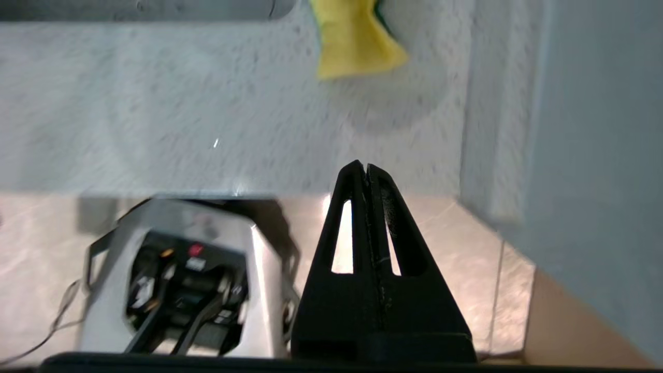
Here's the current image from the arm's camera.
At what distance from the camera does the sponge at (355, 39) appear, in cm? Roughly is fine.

18 cm

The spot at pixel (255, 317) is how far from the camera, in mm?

1013 mm

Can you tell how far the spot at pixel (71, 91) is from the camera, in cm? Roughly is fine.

21 cm

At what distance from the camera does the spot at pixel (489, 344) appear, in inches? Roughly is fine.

48 in

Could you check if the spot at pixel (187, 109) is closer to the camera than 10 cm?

no

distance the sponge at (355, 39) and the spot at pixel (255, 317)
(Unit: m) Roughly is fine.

0.99 m

